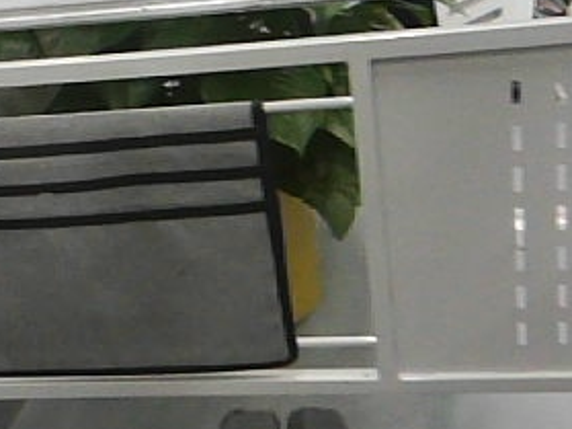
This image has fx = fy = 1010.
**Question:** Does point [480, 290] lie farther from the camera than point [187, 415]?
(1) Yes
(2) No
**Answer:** 2

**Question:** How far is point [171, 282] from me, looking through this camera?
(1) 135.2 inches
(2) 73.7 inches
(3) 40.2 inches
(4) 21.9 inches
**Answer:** 3

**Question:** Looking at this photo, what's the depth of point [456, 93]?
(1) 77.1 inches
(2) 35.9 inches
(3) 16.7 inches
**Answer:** 2

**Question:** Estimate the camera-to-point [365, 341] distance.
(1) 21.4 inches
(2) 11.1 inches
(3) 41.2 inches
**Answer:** 3

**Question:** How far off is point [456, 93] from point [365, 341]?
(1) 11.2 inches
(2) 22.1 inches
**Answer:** 1

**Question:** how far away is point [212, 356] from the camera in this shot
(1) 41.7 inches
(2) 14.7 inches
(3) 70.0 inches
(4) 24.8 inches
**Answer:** 1

